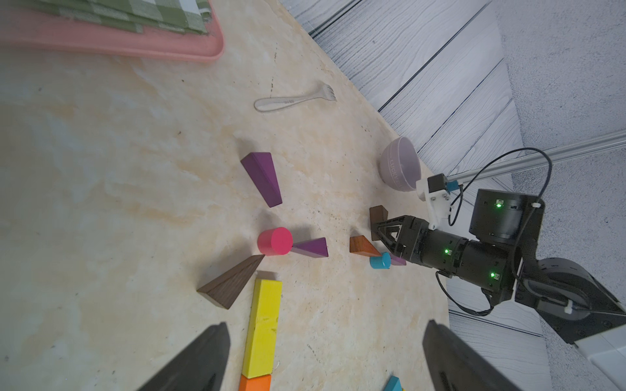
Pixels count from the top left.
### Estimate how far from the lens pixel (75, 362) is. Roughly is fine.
0.15 metres.

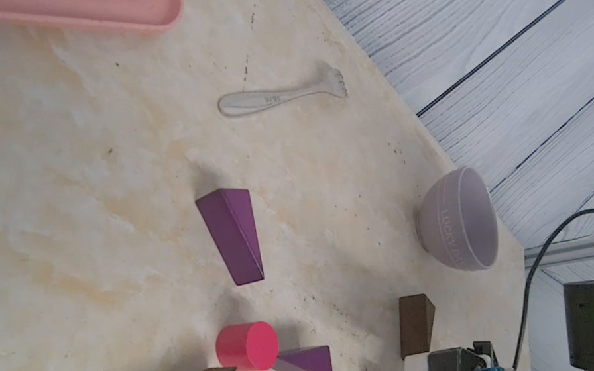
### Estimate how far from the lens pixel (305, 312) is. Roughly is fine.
0.36 metres.

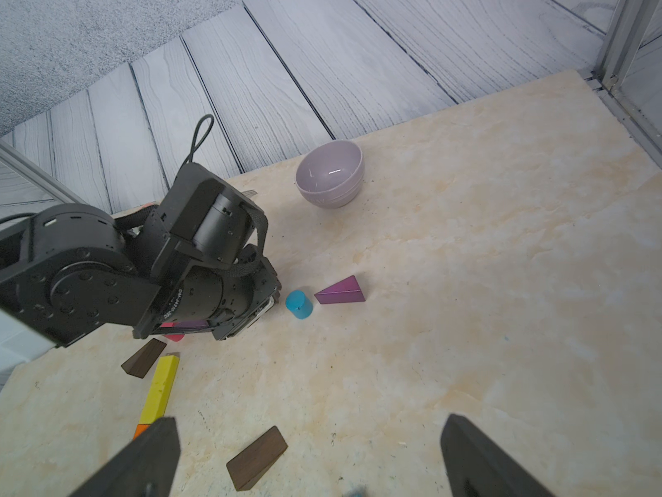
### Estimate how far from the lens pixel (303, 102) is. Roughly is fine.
0.56 metres.

